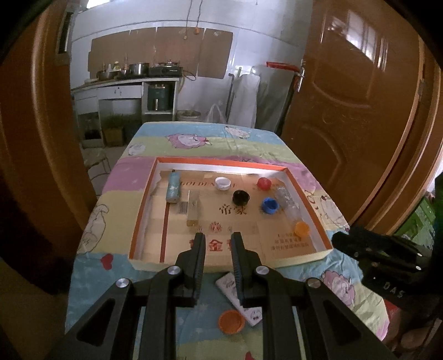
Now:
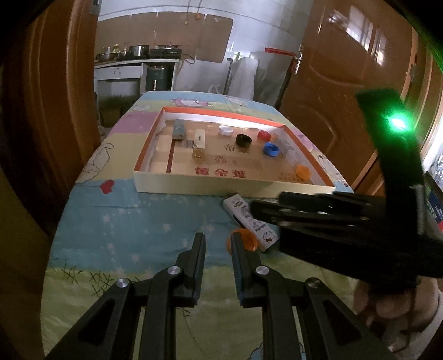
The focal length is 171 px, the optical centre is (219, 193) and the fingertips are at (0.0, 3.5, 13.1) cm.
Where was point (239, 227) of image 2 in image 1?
[229, 308]
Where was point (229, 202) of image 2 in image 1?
[221, 283]
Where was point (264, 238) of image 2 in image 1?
[251, 317]
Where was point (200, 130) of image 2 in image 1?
[194, 191]
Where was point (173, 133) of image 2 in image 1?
[167, 196]
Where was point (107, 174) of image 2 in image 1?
[105, 246]
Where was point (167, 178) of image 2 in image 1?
[161, 266]
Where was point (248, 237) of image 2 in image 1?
[237, 317]
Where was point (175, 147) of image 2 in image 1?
[170, 213]
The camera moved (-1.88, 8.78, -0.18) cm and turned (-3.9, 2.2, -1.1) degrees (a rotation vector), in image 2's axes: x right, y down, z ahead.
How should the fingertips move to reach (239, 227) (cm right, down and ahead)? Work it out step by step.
In image 1: (229, 308)
Lens distortion: too large to triangulate
Depth ≈ 18.9 cm
Right of the camera = (x - centre x) × depth / focal length = (239 - 219) × 18.9 / 171 = 2.2 cm
Down from the camera = (y - centre y) × depth / focal length = (227 - 193) × 18.9 / 171 = 3.8 cm
From the fingertips = (right, down, depth) - fingertips = (2.2, 3.8, 18.9) - (0.0, 3.5, 13.1) = (2.2, 0.3, 5.8) cm
Between the fingers? no
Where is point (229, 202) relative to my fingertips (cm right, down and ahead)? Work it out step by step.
In image 1: (221, 283)
Lens distortion: too large to triangulate
Depth ≈ 20.0 cm
Right of the camera = (x - centre x) × depth / focal length = (229 - 219) × 20.0 / 171 = 1.2 cm
Down from the camera = (y - centre y) × depth / focal length = (202 - 193) × 20.0 / 171 = 1.1 cm
From the fingertips = (right, down, depth) - fingertips = (1.2, 1.1, 20.0) - (0.0, 3.5, 13.1) = (1.2, -2.4, 6.9) cm
Between the fingers? no
